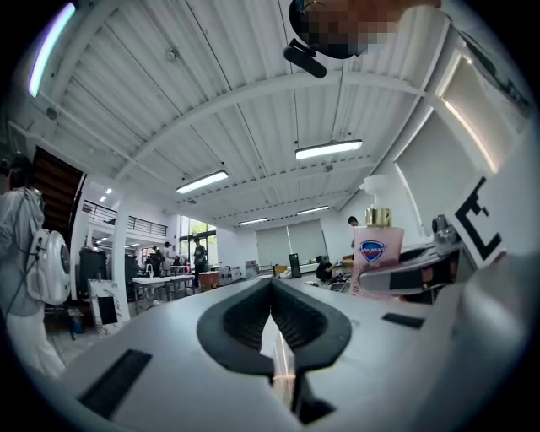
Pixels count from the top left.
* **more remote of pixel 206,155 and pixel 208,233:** pixel 208,233
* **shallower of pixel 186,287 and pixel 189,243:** pixel 186,287
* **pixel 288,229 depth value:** 5.87 m
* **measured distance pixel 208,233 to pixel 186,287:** 3.10 m
